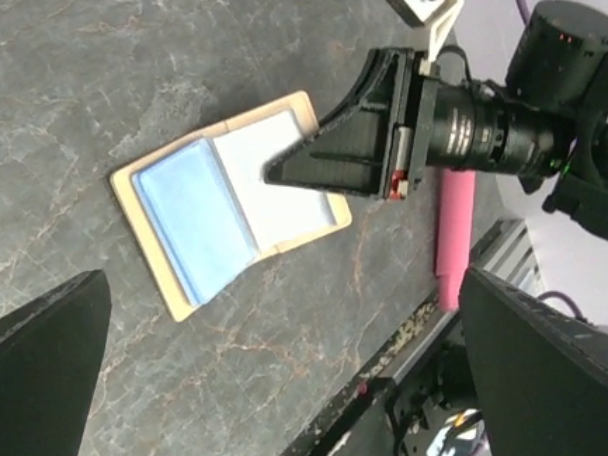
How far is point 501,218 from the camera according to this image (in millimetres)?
807

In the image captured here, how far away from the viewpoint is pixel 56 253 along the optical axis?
1.103ft

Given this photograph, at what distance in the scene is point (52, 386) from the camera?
11.2 centimetres

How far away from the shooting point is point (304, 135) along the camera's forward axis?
0.414 m

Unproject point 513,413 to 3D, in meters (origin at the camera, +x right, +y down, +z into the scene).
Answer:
(0.040, 0.035, 0.117)

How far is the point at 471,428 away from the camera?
65.1cm

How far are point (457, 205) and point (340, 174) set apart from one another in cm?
27.2

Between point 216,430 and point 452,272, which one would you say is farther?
point 452,272

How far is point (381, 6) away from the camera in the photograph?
2.038ft

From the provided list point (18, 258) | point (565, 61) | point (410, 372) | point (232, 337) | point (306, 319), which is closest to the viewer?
point (18, 258)

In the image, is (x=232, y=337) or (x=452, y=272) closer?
(x=232, y=337)

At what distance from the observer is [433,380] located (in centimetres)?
60.0

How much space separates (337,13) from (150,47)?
0.226 meters

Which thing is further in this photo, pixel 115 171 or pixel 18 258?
pixel 115 171

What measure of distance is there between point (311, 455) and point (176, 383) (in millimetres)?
147

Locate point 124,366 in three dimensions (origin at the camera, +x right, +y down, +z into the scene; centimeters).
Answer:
(-10.7, 8.2, 36.2)

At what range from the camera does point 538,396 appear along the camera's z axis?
10.5 cm

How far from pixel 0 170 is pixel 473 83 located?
0.301m

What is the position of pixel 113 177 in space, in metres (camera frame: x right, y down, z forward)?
(-0.115, -0.031, 0.364)

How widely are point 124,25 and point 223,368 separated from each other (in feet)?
0.776

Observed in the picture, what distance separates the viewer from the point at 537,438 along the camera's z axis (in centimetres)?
10.6

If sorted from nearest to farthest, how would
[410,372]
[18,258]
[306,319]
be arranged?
[18,258] → [306,319] → [410,372]

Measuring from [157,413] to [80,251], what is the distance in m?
0.112
